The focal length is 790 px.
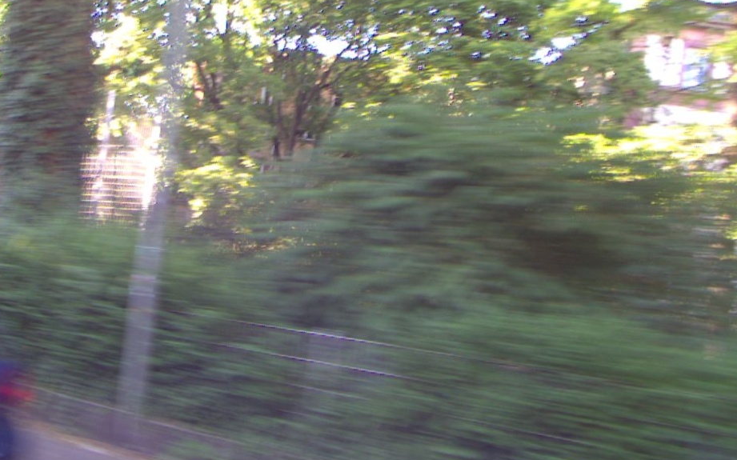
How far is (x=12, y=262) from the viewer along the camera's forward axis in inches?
285

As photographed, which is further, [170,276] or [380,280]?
[170,276]

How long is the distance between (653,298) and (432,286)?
1728 millimetres

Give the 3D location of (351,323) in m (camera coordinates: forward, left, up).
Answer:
(6.59, 0.15, -0.75)

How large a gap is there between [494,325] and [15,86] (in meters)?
7.11

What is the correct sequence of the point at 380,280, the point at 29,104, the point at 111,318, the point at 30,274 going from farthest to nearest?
the point at 29,104, the point at 30,274, the point at 111,318, the point at 380,280

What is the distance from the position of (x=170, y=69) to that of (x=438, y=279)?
2.75 meters

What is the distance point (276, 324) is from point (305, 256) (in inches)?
32.1

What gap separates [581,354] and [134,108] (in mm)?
23507

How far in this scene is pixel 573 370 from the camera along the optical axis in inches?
209

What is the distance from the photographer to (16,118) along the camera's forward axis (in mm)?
9298

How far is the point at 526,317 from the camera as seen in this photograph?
644cm

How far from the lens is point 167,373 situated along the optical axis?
6419 mm

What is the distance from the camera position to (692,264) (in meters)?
7.71

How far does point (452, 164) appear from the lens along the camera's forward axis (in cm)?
644

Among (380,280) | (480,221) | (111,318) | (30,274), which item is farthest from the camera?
(480,221)

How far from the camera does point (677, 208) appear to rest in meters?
6.82

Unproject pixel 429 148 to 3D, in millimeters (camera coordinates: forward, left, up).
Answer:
(6850, -490, 652)

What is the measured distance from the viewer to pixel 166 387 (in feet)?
21.0

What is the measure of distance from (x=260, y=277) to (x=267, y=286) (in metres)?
1.06

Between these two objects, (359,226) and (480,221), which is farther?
(480,221)

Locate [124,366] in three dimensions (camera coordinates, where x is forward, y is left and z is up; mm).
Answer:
(6491, 2076, -1116)

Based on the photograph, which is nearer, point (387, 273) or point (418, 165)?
point (387, 273)
